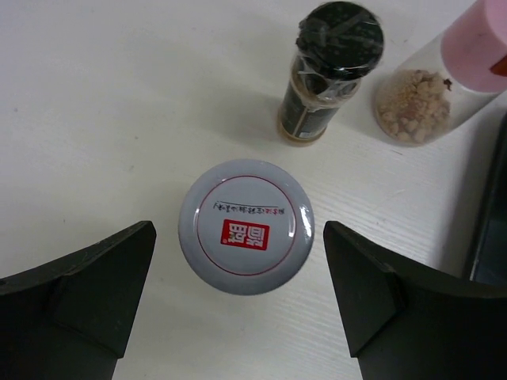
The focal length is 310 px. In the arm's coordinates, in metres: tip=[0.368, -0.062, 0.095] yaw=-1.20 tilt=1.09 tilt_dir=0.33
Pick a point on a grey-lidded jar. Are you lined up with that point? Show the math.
Grey-lidded jar: at (245, 226)
Going straight down, the gripper lands at: (237, 228)
Gap right in the image ≈ 0.003 m
Gap up in the image ≈ -0.001 m
Image right, in the arm's axes = (cos(yaw), sin(yaw)) = (cos(-1.20), sin(-1.20)) = (0.362, -0.932)
Image up, in the arm's axes = (-sin(yaw), cos(yaw)) = (0.932, 0.362)
Move = gap right * image right + gap up * image up = 0.003 * (0.362, -0.932) + (-0.001) * (0.932, 0.362) = (0.000, -0.003) m
New position = tip + move = (0.368, -0.062) + (0.000, -0.003) = (0.368, -0.065) m
Length of the move = sqrt(0.000^2 + (-0.003)^2) = 0.003 m
Lined up (within 0.02 m)? 0.003 < 0.02, so yes
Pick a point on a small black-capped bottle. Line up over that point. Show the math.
Small black-capped bottle: at (329, 71)
Going straight down, the gripper lands at: (237, 228)
Gap right in the image ≈ 0.041 m
Gap up in the image ≈ 0.070 m
Image right, in the arm's axes = (cos(yaw), sin(yaw)) = (cos(-1.20), sin(-1.20)) = (0.362, -0.932)
Image up, in the arm's axes = (-sin(yaw), cos(yaw)) = (0.932, 0.362)
Move = gap right * image right + gap up * image up = 0.041 * (0.362, -0.932) + 0.070 * (0.932, 0.362) = (0.080, -0.013) m
New position = tip + move = (0.368, -0.062) + (0.080, -0.013) = (0.448, -0.075) m
Length of the move = sqrt(0.080^2 + (-0.013)^2) = 0.081 m
Already lined up (within 0.02 m)? 0.081 >= 0.02, so no
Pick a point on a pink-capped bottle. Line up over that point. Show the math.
Pink-capped bottle: at (440, 87)
Going straight down, the gripper lands at: (237, 228)
Gap right in the image ≈ 0.123 m
Gap up in the image ≈ 0.086 m
Image right, in the arm's axes = (cos(yaw), sin(yaw)) = (cos(-1.20), sin(-1.20)) = (0.362, -0.932)
Image up, in the arm's axes = (-sin(yaw), cos(yaw)) = (0.932, 0.362)
Move = gap right * image right + gap up * image up = 0.123 * (0.362, -0.932) + 0.086 * (0.932, 0.362) = (0.125, -0.084) m
New position = tip + move = (0.368, -0.062) + (0.125, -0.084) = (0.493, -0.146) m
Length of the move = sqrt(0.125^2 + (-0.084)^2) = 0.151 m
Already lined up (within 0.02 m)? 0.151 >= 0.02, so no
